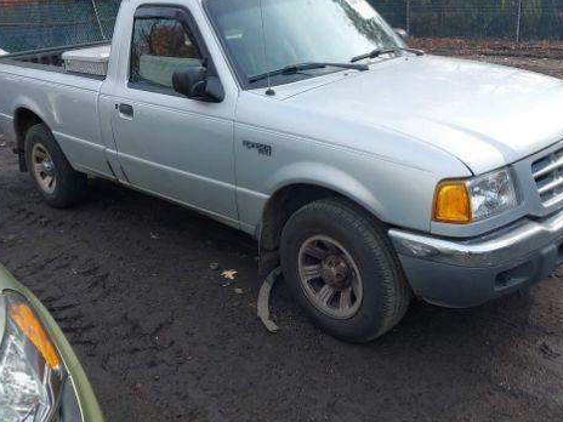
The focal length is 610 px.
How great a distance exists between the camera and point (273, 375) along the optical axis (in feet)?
10.7

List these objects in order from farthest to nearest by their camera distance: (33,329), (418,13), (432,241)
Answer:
(418,13) > (432,241) > (33,329)

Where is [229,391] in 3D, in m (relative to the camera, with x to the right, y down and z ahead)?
(-0.27, 0.93, 3.18)

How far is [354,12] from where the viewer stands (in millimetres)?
4483

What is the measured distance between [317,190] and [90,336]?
1.65 metres

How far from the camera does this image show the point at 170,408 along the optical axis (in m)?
3.08

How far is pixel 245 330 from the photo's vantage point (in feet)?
12.1

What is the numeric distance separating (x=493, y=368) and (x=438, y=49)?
503 inches

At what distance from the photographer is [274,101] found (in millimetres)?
3471

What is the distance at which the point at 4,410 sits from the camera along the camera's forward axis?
1729 mm

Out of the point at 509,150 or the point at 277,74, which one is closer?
the point at 509,150

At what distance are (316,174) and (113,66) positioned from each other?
85.1 inches

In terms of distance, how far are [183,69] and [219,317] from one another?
1539 mm

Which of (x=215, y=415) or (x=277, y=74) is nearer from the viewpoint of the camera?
(x=215, y=415)

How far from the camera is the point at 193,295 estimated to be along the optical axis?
4.12 metres

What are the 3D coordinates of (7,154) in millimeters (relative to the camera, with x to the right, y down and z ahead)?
(-3616, -749, 8092)

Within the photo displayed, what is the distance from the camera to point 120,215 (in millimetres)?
5616

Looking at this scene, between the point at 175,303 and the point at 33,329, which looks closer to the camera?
the point at 33,329

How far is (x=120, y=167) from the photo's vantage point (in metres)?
4.71

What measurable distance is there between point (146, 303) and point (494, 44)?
42.4 feet

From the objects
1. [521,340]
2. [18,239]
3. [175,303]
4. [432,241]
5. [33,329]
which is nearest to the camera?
[33,329]

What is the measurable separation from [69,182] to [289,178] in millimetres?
2980

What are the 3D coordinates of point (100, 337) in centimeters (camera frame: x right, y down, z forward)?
(-109, 76, 372)
